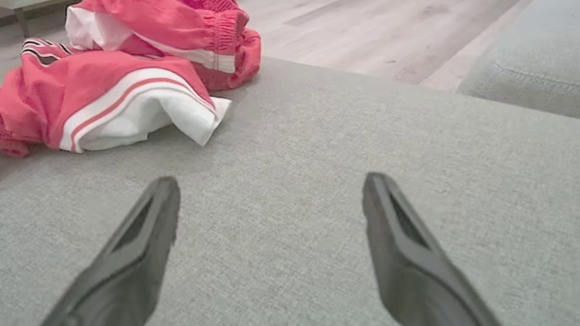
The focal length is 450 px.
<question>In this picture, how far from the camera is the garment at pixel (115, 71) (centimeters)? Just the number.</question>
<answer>31.0</answer>
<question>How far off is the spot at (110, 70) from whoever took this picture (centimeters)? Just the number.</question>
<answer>31.1</answer>
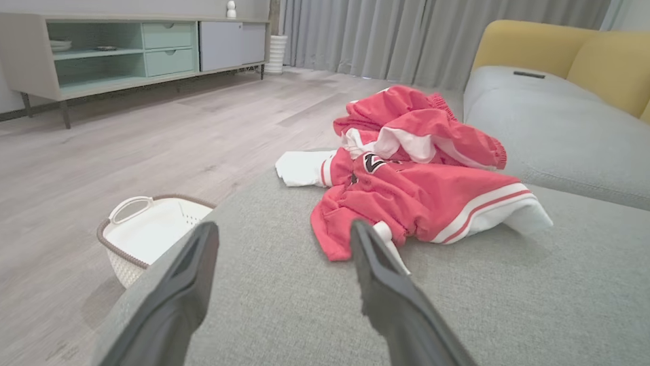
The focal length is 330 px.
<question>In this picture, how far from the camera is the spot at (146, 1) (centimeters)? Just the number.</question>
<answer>217.6</answer>
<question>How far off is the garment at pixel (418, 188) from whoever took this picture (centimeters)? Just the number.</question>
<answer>33.0</answer>
